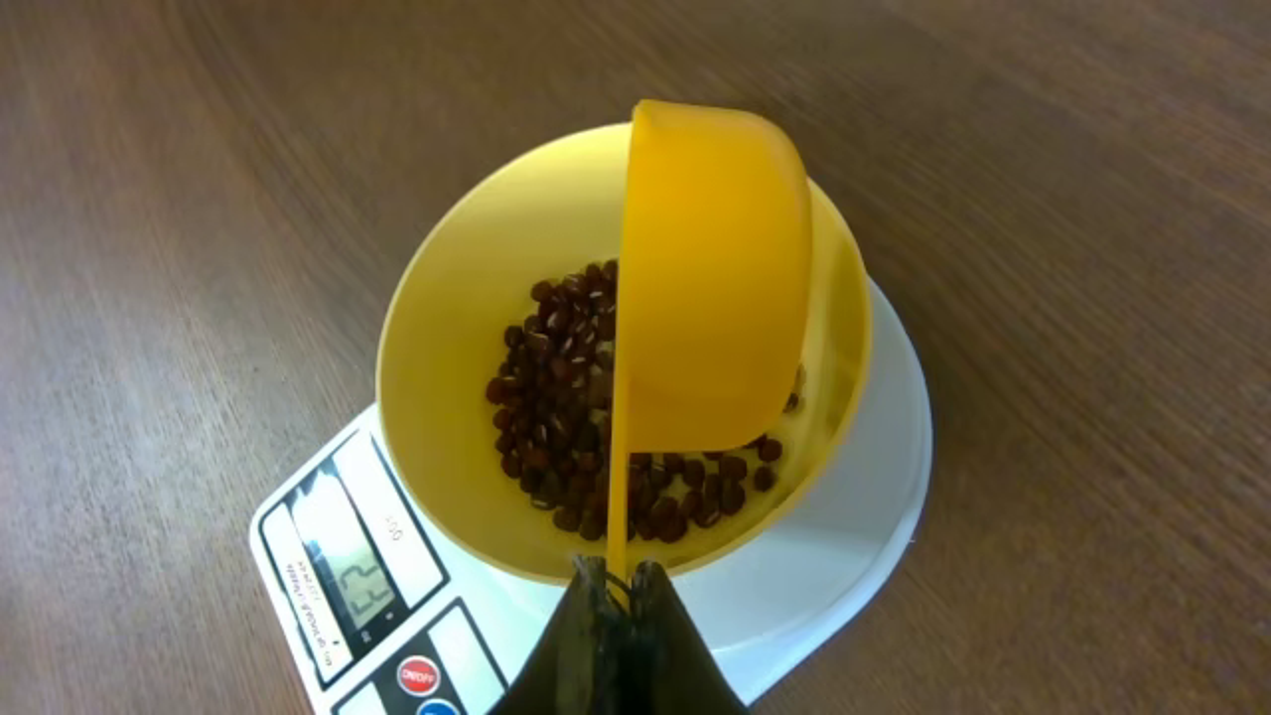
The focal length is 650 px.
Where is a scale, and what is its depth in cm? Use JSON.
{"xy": [412, 624], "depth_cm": 20.0}
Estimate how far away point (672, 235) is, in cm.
10.7
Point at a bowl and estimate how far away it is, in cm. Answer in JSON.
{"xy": [531, 225], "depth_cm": 19.1}
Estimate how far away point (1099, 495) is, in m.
0.190
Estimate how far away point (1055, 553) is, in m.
0.186
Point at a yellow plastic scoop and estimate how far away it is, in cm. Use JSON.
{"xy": [717, 225], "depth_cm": 10.8}
